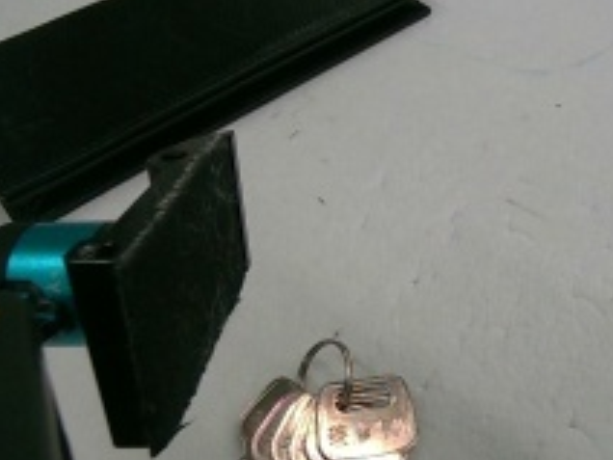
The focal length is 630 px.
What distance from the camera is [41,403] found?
0.206 ft

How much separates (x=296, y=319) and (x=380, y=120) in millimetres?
88

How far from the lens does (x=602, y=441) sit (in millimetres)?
142

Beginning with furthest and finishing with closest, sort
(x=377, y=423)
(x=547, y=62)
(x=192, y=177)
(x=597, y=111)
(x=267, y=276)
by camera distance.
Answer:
(x=547, y=62), (x=597, y=111), (x=267, y=276), (x=377, y=423), (x=192, y=177)

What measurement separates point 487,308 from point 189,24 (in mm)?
165

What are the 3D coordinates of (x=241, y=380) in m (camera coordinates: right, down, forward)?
(-0.016, 0.039, 0.173)

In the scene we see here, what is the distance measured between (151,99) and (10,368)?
0.174 metres

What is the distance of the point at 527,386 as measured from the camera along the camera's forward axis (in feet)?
0.508

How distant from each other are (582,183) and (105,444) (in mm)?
157

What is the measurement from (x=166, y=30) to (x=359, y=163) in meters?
0.100

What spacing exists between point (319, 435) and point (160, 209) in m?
0.088

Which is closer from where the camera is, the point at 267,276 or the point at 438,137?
the point at 267,276

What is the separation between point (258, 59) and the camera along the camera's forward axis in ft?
0.777

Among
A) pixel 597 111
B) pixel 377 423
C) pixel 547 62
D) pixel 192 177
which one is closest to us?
pixel 192 177

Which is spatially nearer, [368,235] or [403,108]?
[368,235]

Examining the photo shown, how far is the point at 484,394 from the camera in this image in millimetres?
156

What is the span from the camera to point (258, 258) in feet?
0.652

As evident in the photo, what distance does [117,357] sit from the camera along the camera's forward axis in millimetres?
79

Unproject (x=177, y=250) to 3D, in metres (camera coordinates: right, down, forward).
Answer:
(-0.017, 0.003, 0.091)

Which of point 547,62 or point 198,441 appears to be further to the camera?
point 547,62

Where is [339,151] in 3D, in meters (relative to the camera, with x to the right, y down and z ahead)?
(0.012, -0.028, 0.224)

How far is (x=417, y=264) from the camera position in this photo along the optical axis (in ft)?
0.610

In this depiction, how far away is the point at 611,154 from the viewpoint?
0.655 ft
